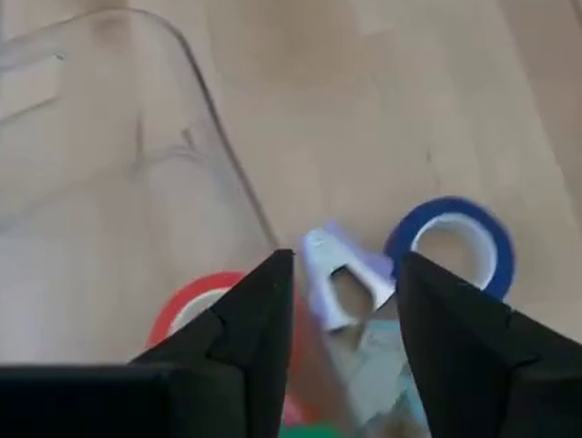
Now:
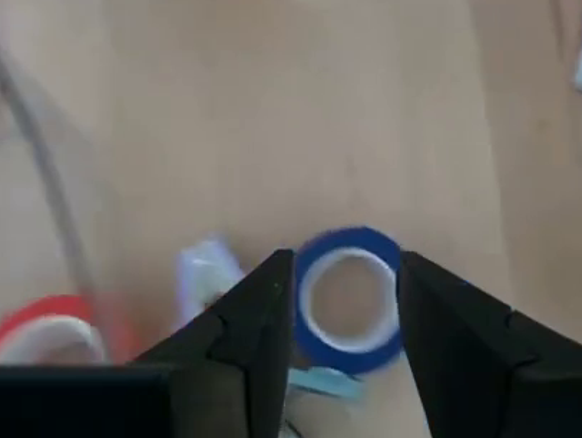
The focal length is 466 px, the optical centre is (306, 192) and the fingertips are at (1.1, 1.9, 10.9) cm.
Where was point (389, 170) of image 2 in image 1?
[463, 152]
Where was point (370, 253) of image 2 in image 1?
[464, 217]
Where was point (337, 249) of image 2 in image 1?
[437, 213]
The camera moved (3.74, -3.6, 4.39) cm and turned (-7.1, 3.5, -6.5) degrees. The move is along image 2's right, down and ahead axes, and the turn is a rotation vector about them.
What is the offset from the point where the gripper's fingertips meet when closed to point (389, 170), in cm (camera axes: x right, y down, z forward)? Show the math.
In image 1: (463, 152)
Lens distortion: small
With the camera's turn undone = (463, 152) rotated by (7.1, -3.5, 6.5) degrees = (441, 111)
Shift in y = 111 − 170 = -59 px
Pixels from centre = 111 − 192 = -81 px
Depth = (focal length × move down − pixels from centre × move ahead) ÷ shift = (466 × (-3.6) − (-81) × 4.39) ÷ (-59) = (-1677.6 − (-355.59)) ÷ (-59) = -1322.01 ÷ (-59) = 22.4 cm
Right of the camera = (x − centre x) × depth ÷ focal length = (389 − 306) × 22.4 ÷ 466 = 4.0 cm
Down from the camera = (y − centre y) × depth ÷ focal length = (170 − 192) × 22.4 ÷ 466 = -1.1 cm
From the fingertips = (right, down, depth) − fingertips = (4.0, -1.1, 22.4) − (1.1, 1.9, 10.9) = (2.9, -3.0, 11.5) cm
Between the fingers? no
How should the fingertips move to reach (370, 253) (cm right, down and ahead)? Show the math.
In image 1: (464, 217)
Lens distortion: small
With the camera's turn undone = (464, 217) rotated by (7.1, -3.5, 6.5) degrees = (432, 175)
Shift in y = 175 − 253 = -78 px
Pixels from centre = 175 − 192 = -17 px
Depth = (focal length × move down − pixels from centre × move ahead) ÷ shift = (466 × (-3.6) − (-17) × 4.39) ÷ (-78) = (-1677.6 − (-74.63)) ÷ (-78) = -1602.97 ÷ (-78) = 20.6 cm
Right of the camera = (x − centre x) × depth ÷ focal length = (370 − 306) × 20.6 ÷ 466 = 2.8 cm
Down from the camera = (y − centre y) × depth ÷ focal length = (253 − 192) × 20.6 ÷ 466 = 2.7 cm
From the fingertips = (right, down, depth) − fingertips = (2.8, 2.7, 20.6) − (1.1, 1.9, 10.9) = (1.7, 0.8, 9.7) cm
Between the fingers? no
